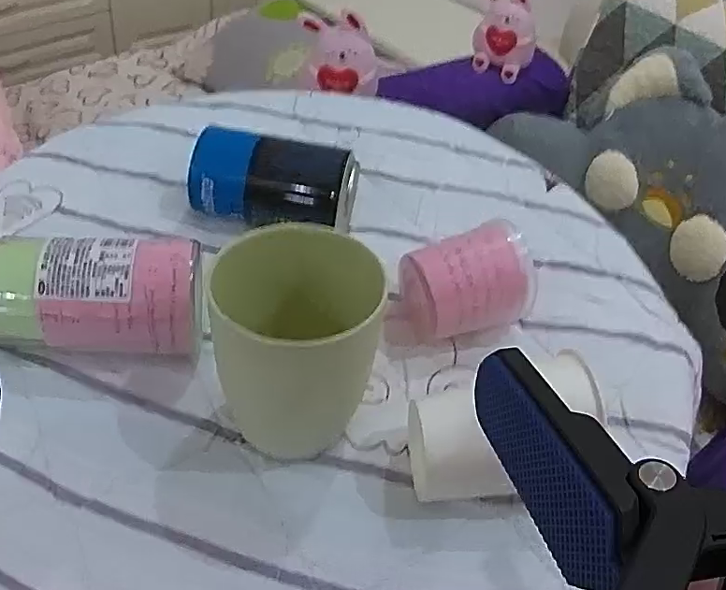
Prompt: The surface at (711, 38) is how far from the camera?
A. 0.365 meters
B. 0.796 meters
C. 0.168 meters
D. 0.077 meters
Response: B

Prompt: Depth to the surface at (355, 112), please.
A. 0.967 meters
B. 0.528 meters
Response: B

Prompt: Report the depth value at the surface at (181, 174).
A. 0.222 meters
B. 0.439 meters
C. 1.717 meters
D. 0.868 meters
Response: B

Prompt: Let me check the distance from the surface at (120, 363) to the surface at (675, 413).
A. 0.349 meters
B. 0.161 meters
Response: A

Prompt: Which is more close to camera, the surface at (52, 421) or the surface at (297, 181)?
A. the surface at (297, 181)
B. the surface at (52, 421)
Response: B

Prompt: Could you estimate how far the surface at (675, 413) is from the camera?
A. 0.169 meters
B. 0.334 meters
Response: B

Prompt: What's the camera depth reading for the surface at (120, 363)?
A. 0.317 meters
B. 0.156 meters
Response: A

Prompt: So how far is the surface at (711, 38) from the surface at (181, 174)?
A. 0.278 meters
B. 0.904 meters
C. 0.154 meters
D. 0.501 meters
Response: B

